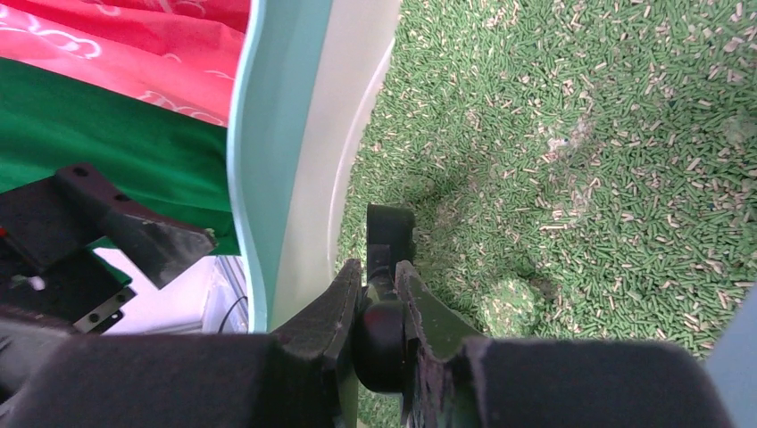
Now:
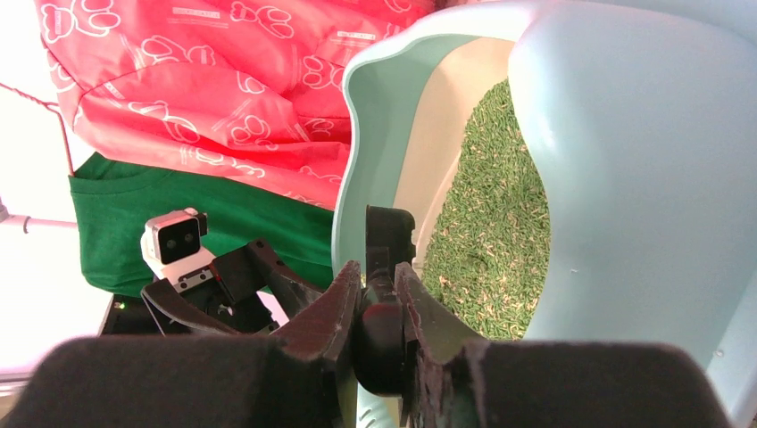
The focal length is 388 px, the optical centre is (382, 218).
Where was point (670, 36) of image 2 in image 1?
out of view
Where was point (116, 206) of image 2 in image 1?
out of view
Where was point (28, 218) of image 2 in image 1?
out of view
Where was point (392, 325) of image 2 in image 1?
on the gripper
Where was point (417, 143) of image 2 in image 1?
[340, 20]
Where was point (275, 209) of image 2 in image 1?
[123, 129]
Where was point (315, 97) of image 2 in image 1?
out of view
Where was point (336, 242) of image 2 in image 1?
[234, 158]
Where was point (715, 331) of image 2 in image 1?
out of view
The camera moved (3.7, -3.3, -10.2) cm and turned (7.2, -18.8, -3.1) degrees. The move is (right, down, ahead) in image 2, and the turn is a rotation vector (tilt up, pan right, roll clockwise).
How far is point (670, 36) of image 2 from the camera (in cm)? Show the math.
In image 1: out of view, so can't triangulate
Estimated depth ≈ 13.1 cm
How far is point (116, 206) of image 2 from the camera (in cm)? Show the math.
In image 1: out of view, so can't triangulate
Estimated depth ≈ 47.5 cm
